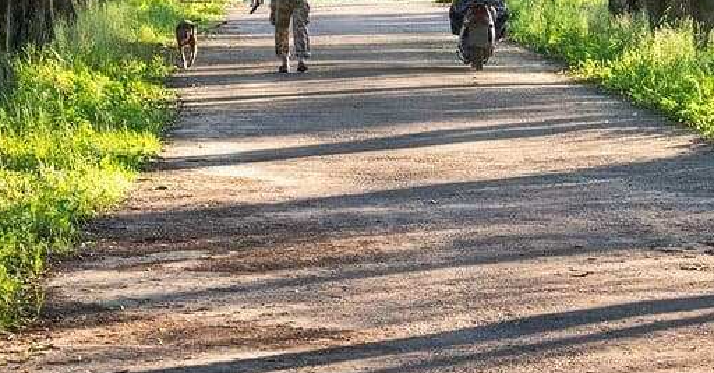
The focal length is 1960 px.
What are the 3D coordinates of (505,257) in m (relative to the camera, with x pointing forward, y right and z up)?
(11.58, 0.88, -0.42)

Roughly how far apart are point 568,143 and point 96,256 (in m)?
6.84

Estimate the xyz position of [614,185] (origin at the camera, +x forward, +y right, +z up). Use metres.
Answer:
(14.77, 1.95, 0.01)

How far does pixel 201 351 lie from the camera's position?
9.22m

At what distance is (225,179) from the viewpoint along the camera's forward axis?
50.6 ft

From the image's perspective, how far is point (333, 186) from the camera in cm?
1497

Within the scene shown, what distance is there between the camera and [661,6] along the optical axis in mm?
28818

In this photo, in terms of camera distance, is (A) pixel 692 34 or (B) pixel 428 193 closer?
(B) pixel 428 193

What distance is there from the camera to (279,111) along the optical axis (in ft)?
69.7

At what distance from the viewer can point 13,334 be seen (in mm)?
9555

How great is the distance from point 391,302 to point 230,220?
3.21 meters

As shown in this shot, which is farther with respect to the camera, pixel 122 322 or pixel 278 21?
pixel 278 21

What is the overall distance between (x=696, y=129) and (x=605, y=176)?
12.0 ft

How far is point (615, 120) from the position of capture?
19704mm

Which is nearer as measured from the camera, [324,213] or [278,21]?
[324,213]

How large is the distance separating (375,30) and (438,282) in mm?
29561

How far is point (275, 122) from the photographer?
20.0m

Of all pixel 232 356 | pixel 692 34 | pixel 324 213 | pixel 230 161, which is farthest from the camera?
pixel 692 34

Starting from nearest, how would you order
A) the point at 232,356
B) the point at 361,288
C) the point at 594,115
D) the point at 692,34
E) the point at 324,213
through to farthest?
the point at 232,356 → the point at 361,288 → the point at 324,213 → the point at 594,115 → the point at 692,34

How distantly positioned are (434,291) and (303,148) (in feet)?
23.3

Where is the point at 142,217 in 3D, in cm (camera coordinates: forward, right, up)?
(1343, -145, -21)

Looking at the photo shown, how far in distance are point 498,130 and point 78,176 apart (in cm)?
571

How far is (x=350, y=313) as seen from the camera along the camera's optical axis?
1006 cm
